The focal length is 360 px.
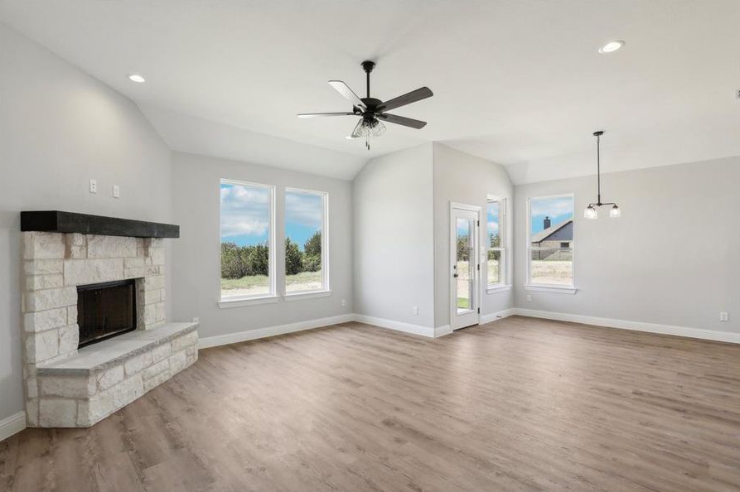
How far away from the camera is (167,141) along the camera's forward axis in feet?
15.7

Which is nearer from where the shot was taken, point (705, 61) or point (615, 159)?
point (705, 61)

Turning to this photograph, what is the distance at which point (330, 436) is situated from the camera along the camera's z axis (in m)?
2.69

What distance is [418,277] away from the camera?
577 centimetres

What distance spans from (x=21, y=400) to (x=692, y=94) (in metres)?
6.80

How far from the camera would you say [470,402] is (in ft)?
10.8

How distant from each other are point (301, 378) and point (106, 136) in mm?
3204

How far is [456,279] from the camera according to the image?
19.6ft

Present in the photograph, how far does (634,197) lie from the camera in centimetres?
608

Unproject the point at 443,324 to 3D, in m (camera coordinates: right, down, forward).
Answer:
(1.17, 1.24, 5.73)

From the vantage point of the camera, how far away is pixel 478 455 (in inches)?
95.9

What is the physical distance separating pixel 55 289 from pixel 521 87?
465 cm

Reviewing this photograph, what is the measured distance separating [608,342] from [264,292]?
5.28m

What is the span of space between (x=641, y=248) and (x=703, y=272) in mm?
839

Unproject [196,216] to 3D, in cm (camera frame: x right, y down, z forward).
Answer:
(-246, -42, 512)

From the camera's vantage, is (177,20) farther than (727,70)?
No

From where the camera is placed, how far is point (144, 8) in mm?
2469

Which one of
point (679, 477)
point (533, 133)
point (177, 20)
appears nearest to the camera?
point (679, 477)

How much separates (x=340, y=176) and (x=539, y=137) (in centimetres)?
339

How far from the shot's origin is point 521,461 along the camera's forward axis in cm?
236

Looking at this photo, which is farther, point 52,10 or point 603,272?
point 603,272

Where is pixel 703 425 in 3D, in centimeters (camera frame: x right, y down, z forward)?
(261, 141, 283)

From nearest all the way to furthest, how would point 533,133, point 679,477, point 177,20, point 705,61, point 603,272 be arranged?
point 679,477, point 177,20, point 705,61, point 533,133, point 603,272
